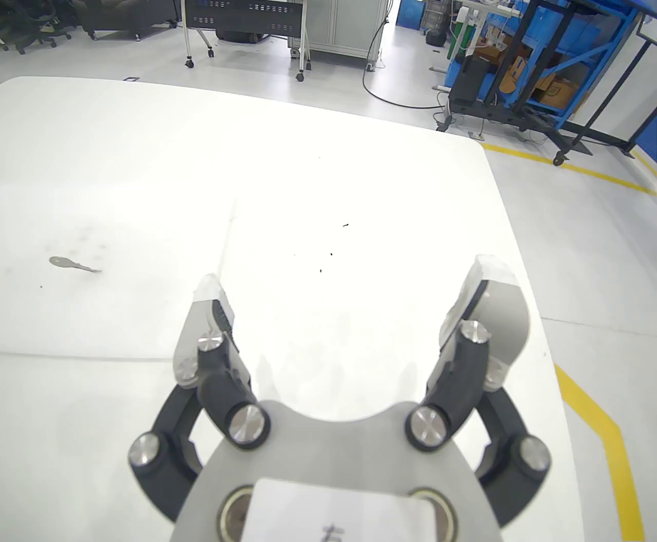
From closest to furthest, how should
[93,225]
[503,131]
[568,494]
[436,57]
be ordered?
[568,494] < [93,225] < [503,131] < [436,57]

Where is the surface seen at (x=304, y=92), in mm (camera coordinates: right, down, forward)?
(-194, -1537, 2171)

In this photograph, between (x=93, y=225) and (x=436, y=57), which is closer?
(x=93, y=225)

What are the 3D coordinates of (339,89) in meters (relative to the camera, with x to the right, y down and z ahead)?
(0.127, -1.630, 2.267)

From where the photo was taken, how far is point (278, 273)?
0.236 meters

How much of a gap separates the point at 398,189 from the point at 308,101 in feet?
7.087

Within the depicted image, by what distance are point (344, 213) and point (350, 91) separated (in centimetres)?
253.8

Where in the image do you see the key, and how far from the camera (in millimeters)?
[69, 263], 213 millimeters

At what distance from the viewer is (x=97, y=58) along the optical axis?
2.498m

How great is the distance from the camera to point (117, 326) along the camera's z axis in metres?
0.192

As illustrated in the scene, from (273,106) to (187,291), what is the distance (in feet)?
1.200

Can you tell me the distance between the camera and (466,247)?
28.2 cm

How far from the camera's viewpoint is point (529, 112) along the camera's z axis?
6.226 feet

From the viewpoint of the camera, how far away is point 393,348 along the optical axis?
20.9 centimetres

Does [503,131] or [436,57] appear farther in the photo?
[436,57]

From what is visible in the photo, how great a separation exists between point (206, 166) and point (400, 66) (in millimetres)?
3607

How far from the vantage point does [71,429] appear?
0.499ft

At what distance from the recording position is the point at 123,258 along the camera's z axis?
0.225 meters
